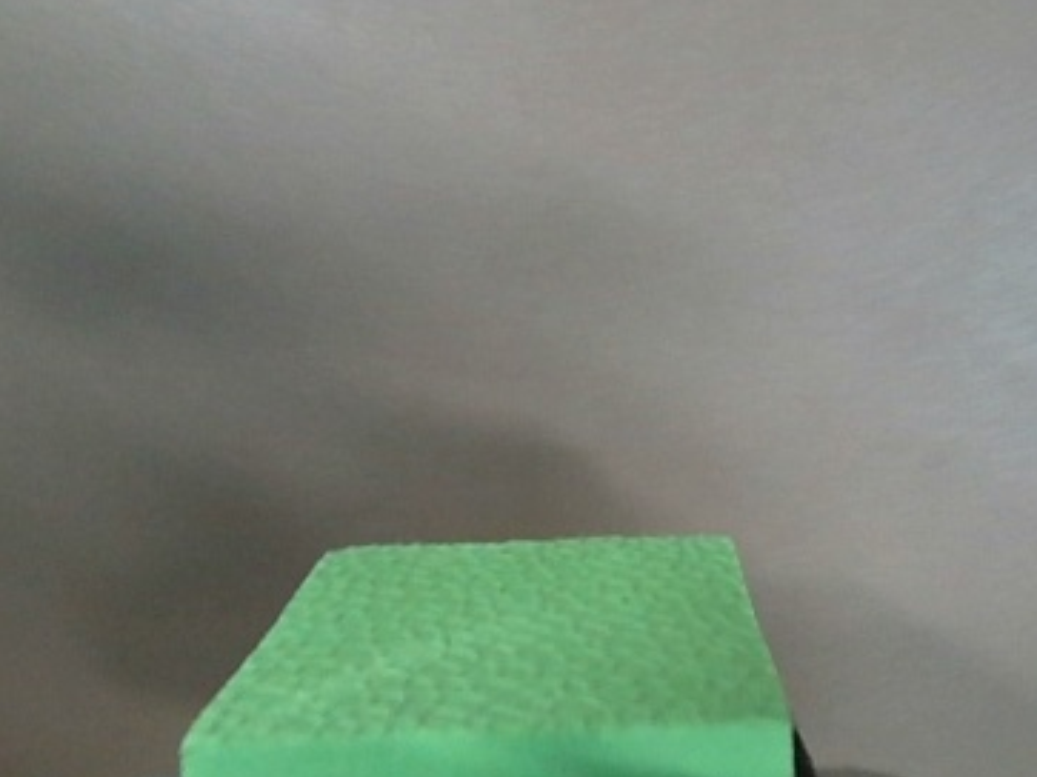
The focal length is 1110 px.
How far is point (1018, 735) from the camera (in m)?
0.211
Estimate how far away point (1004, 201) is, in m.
0.209
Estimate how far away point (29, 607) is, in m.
0.229
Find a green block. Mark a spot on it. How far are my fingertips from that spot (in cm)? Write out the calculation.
Where the fingertips would meet: at (522, 698), depth ≈ 16.4 cm
Green block: at (484, 761), depth ≈ 10.6 cm
Ahead = object depth - fingertip depth = 10.6 - 16.4 = -5.8 cm
Right of the fingertips ≈ 0.0 cm
Down from the fingertips ≈ -1.5 cm
Straight-line distance = sqrt(ahead^2 + right^2 + down^2) = sqrt((-5.8)^2 + 0.0^2 + (-1.5)^2) = 6.0 cm
